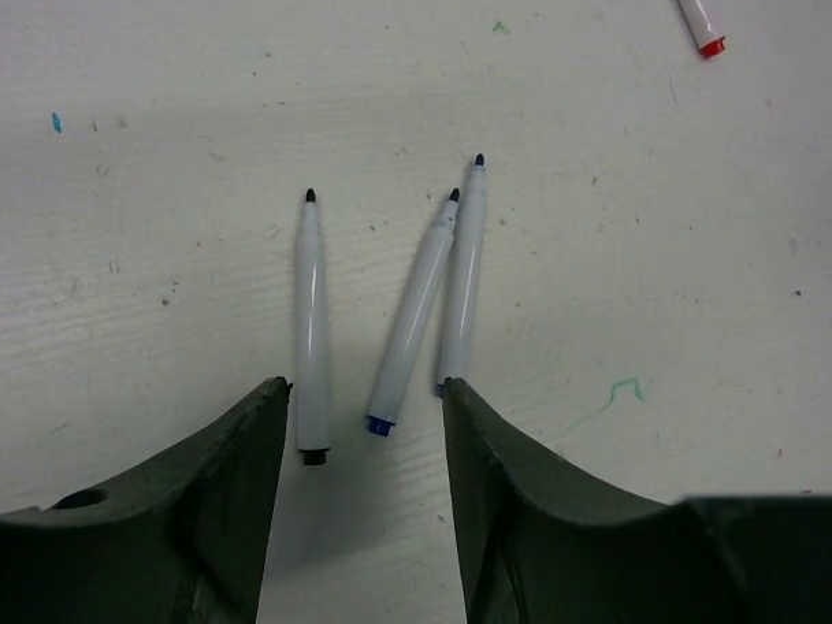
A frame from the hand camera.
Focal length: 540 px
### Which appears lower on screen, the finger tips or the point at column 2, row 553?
The point at column 2, row 553.

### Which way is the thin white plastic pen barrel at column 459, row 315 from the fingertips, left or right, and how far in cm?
3cm right.

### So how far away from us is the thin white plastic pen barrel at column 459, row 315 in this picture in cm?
18cm.

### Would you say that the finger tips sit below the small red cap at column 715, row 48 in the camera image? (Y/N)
Y.

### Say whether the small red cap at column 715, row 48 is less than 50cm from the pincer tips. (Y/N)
Y.

